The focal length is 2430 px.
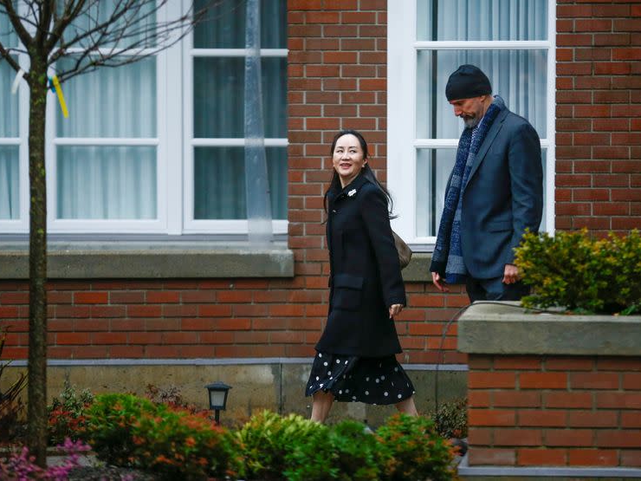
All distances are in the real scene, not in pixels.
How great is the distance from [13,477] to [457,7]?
24.4 feet

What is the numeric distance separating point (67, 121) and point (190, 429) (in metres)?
7.24

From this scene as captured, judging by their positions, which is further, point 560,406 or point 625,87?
point 625,87

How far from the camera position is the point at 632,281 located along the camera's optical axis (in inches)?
450

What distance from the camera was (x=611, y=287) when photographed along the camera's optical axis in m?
11.5

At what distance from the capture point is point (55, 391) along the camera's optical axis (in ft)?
53.4

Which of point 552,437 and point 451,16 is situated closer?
point 552,437

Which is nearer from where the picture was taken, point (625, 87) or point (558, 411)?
point (558, 411)

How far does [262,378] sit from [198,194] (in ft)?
6.14

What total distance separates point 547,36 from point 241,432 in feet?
21.0

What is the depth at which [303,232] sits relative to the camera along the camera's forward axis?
1661 cm

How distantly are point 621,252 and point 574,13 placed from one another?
5.30 meters

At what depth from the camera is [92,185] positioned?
17703 millimetres

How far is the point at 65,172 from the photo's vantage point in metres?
17.7

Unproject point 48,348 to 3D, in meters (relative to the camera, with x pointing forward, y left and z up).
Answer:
(16.53, 1.85, -0.74)

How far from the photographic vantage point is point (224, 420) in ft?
53.2

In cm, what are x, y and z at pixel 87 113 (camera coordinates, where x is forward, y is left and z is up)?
(1766, 169, 92)

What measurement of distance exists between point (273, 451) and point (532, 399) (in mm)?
1229

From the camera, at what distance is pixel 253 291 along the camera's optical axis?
16.5 m

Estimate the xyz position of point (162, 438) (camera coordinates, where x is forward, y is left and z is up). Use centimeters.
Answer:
(1062, 69, -87)

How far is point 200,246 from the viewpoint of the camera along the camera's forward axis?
55.5 feet
